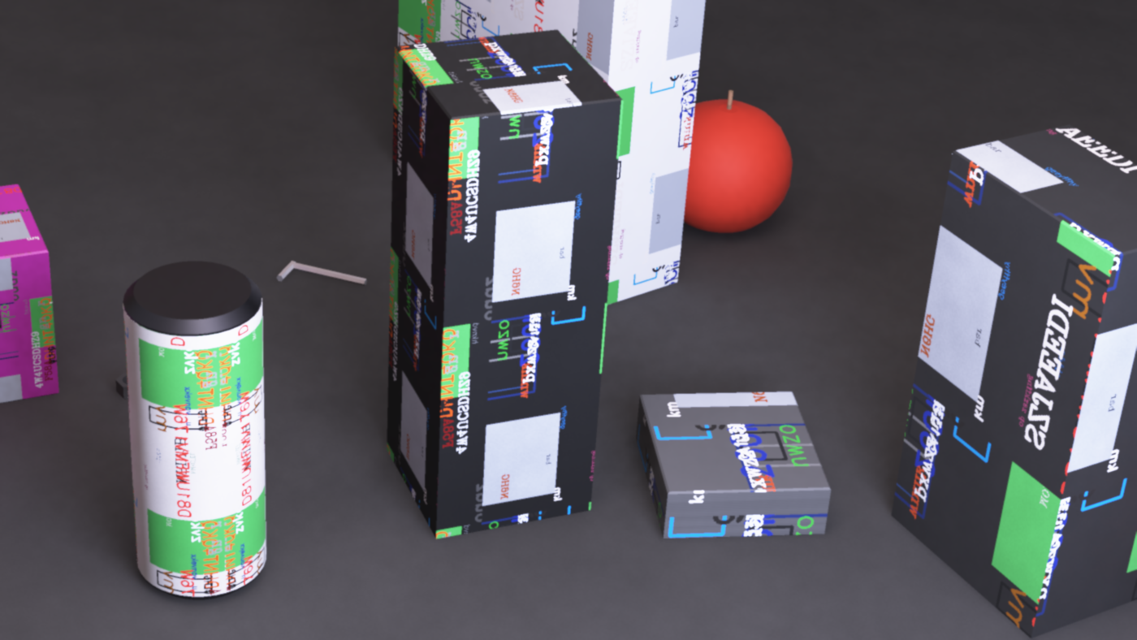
range the box at (731, 465) to the can at (196, 427) = 242 mm
the spot at pixel (622, 255)-the can at (196, 427) closer to camera = the can at (196, 427)
deeper object, the box at (731, 465) vs the spot at pixel (173, 370) = the box at (731, 465)
the spot at pixel (254, 306) z distance from camera = 827 mm
distance the spot at pixel (173, 370) to the spot at pixel (482, 147) = 146 mm
greater camera distance (the spot at pixel (482, 118), the spot at pixel (268, 298)) = the spot at pixel (268, 298)
